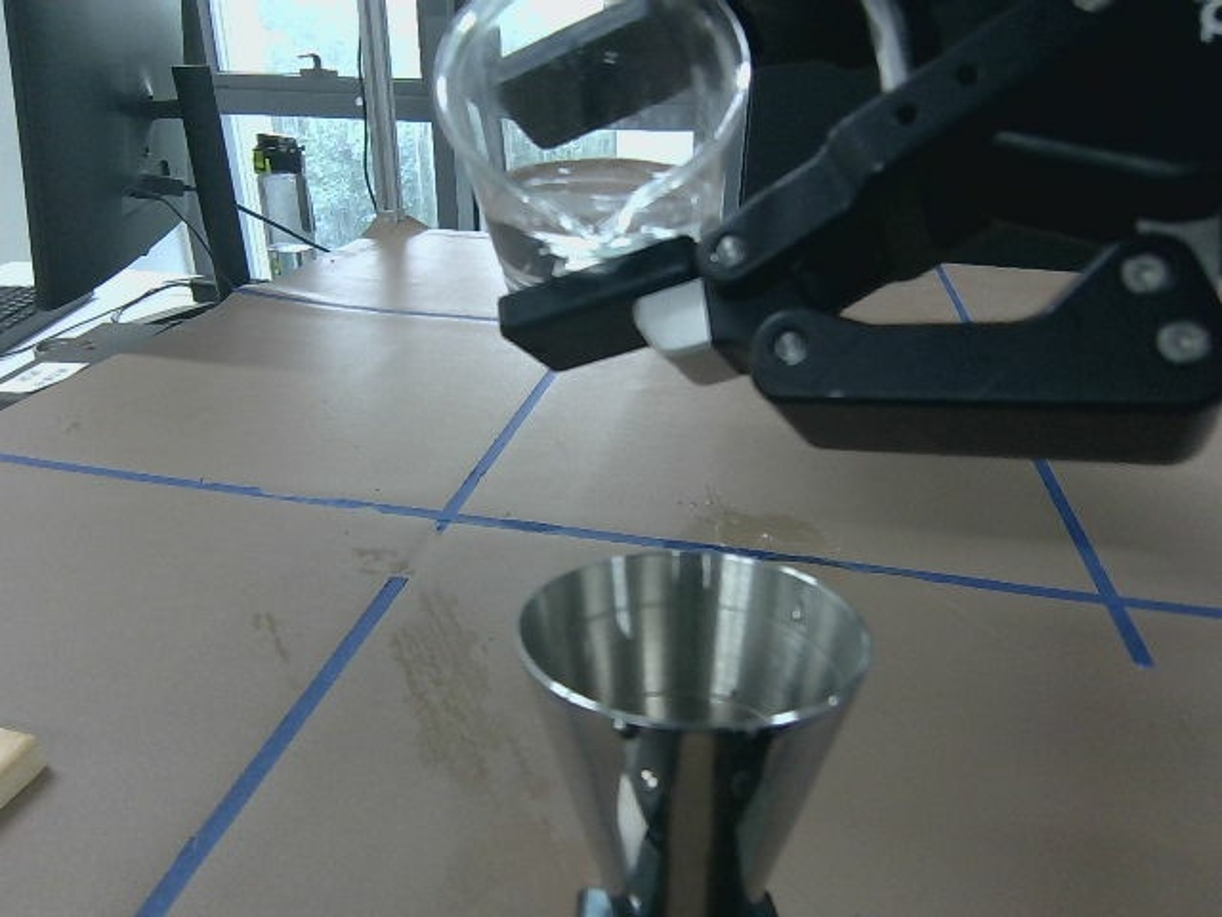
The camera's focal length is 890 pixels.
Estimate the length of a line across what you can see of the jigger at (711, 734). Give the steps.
Real size ≈ 5.8 cm
Opposite edges: (550, 734), (833, 734)
Size in pixels = 833 - 550 = 283 px
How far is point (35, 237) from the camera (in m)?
0.791
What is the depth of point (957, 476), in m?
0.636
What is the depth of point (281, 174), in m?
1.235
